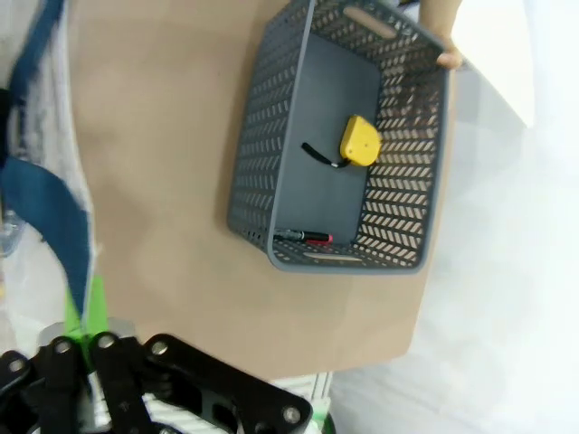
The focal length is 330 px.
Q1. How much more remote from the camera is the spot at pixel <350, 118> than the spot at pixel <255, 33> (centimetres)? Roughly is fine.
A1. 6cm

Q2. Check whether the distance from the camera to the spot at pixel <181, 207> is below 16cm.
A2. Nope

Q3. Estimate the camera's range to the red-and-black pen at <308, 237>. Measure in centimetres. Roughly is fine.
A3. 40cm

